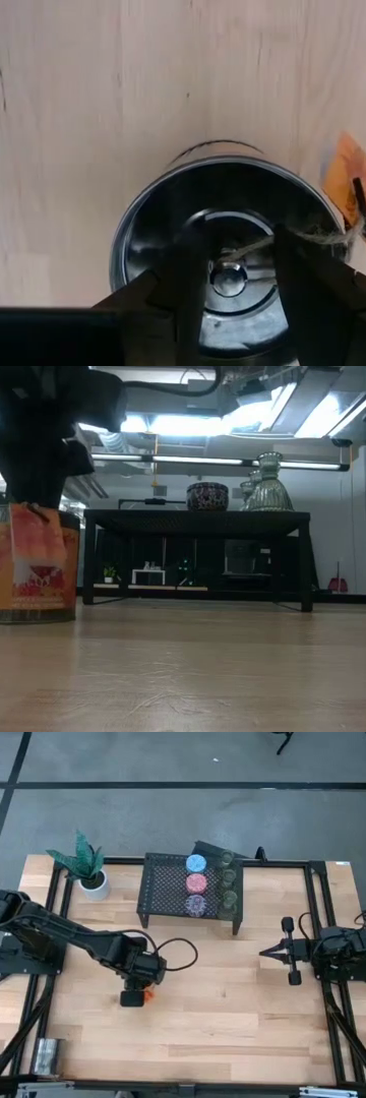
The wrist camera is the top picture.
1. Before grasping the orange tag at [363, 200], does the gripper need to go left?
No.
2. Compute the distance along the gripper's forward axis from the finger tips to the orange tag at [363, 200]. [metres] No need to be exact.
0.07 m.
